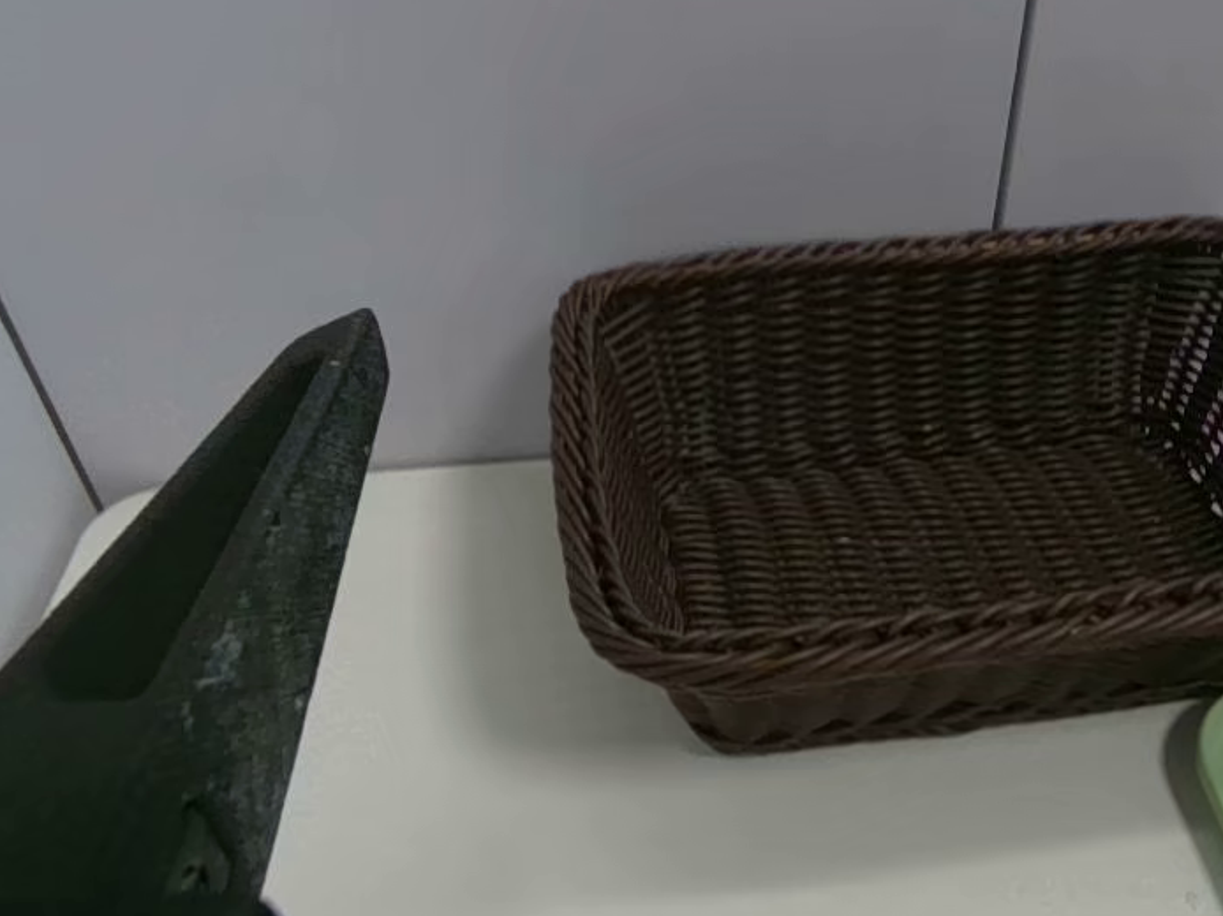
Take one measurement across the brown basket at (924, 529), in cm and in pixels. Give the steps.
True span ≈ 18.9 cm
Edges: (974, 234), (1023, 720)
Span in pixels = √((1023 - 974)² + (720 - 234)²) = 488 px
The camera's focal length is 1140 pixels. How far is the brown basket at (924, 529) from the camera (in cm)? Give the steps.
Depth = focal length · true span / span in pixels = 1140 · 18.9 / 488 = 44.2 cm
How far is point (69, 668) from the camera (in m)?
0.073
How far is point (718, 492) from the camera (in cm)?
48.8
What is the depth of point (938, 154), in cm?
44.7
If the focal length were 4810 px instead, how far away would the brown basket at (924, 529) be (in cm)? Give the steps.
Depth = focal length · true span / span in pixels = 4810 · 18.9 / 488 = 186.3 cm
